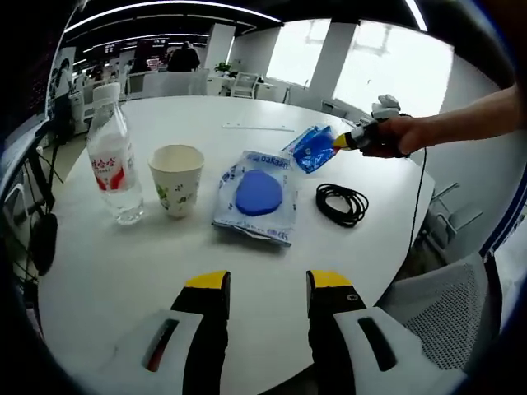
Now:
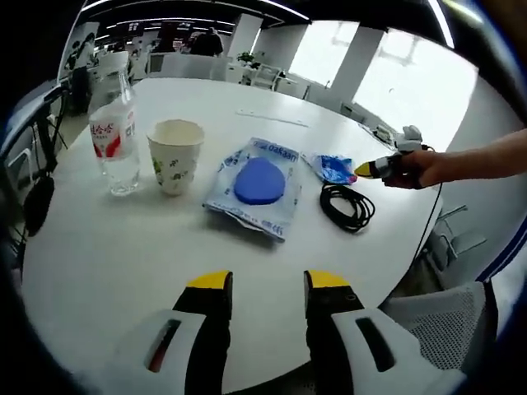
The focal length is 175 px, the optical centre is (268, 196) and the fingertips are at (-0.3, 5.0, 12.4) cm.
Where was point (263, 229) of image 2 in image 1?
[270, 237]
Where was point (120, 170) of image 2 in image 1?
[125, 200]
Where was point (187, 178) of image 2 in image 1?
[191, 200]
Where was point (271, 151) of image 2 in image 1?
[264, 161]
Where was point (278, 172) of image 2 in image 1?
[274, 181]
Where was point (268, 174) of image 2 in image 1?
[264, 184]
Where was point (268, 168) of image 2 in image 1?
[264, 178]
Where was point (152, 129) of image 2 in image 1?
[151, 157]
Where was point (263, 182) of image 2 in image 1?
[262, 192]
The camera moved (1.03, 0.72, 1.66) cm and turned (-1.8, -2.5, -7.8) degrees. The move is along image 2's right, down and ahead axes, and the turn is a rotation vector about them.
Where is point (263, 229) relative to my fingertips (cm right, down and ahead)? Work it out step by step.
In image 1: (270, 237)
Lens distortion: small
Corrected for the turn = (270, 237) rotated by (1.8, 2.5, 7.8) degrees = (272, 232)
Shift in x = 272 − 263 = 9 px, too small to triangulate
Estimated depth ≈ 19.4 cm
Right of the camera ≈ -0.5 cm
Down from the camera ≈ 3.8 cm
From the fingertips = (right, down, depth) − fingertips = (-0.5, 3.8, 19.4) − (-0.3, 5.0, 12.4) = (-0.2, -1.2, 7.0) cm
Between the fingers? no
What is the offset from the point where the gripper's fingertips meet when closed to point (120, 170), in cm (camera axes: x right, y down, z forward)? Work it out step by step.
In image 1: (125, 200)
Lens distortion: too large to triangulate
Estimated depth ≈ 14.7 cm
Right of the camera ≈ -17.3 cm
Down from the camera ≈ -3.0 cm
From the fingertips = (right, down, depth) − fingertips = (-17.3, -3.0, 14.7) − (-0.3, 5.0, 12.4) = (-17.0, -8.0, 2.3) cm
Between the fingers? no
